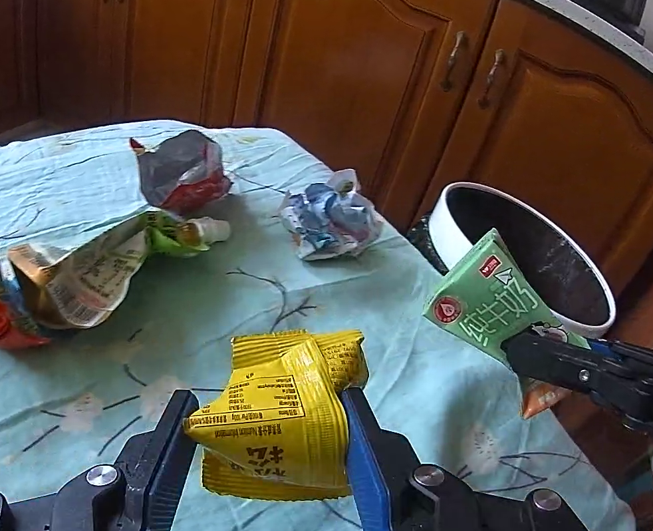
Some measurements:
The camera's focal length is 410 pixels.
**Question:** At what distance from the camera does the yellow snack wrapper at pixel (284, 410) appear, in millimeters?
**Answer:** Roughly 106mm.

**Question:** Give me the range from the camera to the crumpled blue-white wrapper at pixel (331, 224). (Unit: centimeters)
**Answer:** Roughly 27.7cm.

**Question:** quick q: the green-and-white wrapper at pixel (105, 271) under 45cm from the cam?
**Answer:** Yes.

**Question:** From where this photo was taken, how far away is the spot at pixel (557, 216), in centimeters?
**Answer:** Roughly 67.3cm.

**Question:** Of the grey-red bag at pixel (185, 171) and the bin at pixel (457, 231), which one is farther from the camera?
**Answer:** The bin.

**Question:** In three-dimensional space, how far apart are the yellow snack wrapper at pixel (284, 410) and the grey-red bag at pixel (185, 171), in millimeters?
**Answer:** Roughly 193mm.

